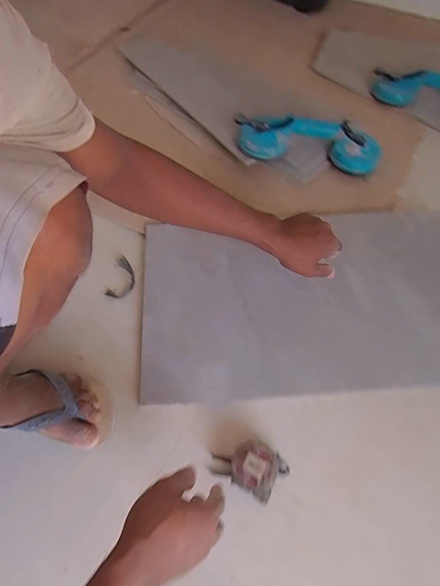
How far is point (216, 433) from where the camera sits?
539mm

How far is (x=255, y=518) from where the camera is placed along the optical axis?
0.490 meters

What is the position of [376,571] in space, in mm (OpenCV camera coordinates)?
(199, 356, 460)

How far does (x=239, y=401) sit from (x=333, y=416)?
0.142 metres

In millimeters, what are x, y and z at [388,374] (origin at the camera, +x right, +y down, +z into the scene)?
(264, 128, 563)

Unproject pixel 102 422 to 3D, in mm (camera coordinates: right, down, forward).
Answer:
(-177, 194, 541)

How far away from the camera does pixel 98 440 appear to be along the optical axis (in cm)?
52.8

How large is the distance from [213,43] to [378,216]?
105.0 cm

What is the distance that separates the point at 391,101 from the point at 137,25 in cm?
121.4

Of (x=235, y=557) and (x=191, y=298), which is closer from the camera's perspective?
(x=235, y=557)

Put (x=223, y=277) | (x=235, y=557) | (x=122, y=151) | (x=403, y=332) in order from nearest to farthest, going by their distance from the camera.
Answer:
(x=122, y=151), (x=235, y=557), (x=403, y=332), (x=223, y=277)

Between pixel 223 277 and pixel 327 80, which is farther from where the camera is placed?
pixel 327 80

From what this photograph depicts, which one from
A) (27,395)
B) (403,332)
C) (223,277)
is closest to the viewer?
(27,395)

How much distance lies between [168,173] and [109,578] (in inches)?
15.81

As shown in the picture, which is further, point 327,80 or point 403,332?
point 327,80

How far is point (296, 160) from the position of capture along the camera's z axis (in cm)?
81.1

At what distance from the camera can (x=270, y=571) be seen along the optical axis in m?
0.458

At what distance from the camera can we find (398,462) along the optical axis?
0.516m

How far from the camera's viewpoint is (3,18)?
198 mm

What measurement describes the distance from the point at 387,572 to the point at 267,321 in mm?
378

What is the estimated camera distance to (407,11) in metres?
1.111

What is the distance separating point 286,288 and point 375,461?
0.300 metres

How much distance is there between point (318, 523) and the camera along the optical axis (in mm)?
488
